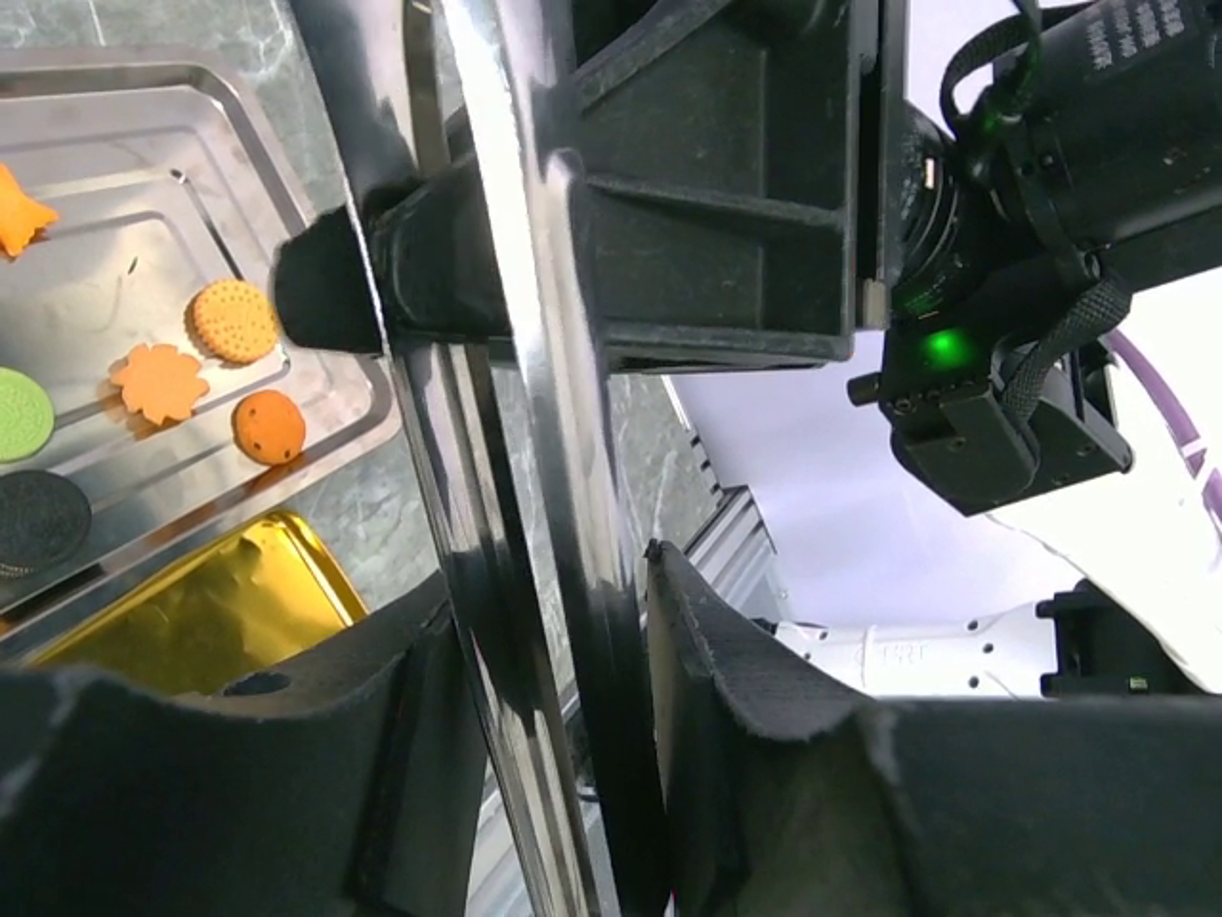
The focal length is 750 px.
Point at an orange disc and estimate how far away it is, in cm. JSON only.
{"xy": [231, 323], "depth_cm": 42.3}
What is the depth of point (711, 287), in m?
0.12
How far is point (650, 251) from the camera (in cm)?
11.4
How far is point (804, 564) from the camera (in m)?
0.87
